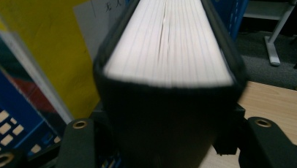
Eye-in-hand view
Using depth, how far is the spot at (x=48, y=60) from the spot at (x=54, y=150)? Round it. Roughly 0.06 meters.
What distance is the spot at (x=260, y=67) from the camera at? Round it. Roughly 1.37 meters.
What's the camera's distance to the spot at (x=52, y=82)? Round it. Roughly 0.11 meters.
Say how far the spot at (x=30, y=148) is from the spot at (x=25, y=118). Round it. Roughly 0.06 meters.
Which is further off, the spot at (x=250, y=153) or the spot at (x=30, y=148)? The spot at (x=30, y=148).
